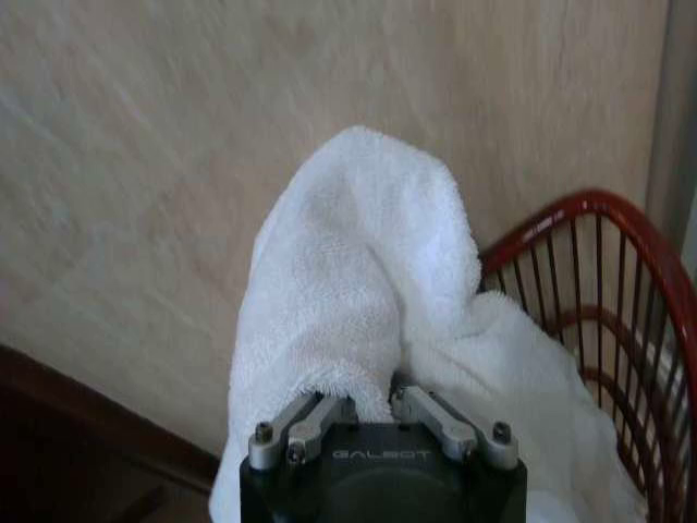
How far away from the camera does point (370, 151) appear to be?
23.6cm

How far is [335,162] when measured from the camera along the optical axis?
0.234 m

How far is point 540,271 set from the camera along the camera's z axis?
35.2cm

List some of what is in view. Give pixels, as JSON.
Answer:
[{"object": "white towel", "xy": [359, 274]}]

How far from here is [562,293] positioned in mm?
372
